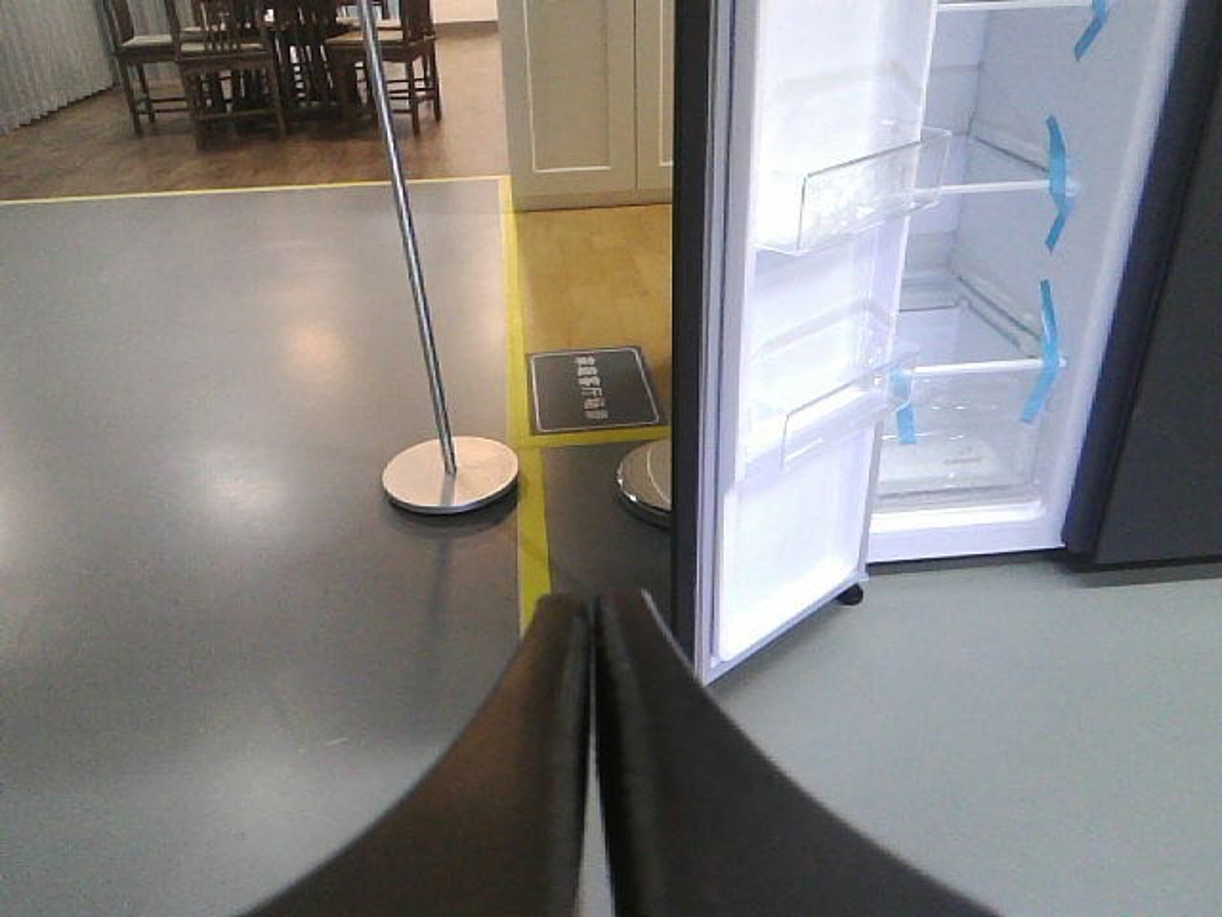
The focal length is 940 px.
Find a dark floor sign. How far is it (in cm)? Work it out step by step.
Pixel: (583, 390)
Edges: (530, 394), (652, 384)
Size in the image = √((652 - 530)² + (394 - 384)²) = 122 px
Real size ≈ 29.0 cm
Distance from the camera = focal length · real size / size in the image = 940 · 29.0 / 122 = 223.4 cm
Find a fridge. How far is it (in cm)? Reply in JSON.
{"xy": [913, 180], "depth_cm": 109.8}
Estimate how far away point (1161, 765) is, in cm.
124.8
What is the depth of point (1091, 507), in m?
1.524
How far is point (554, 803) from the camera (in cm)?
7.2
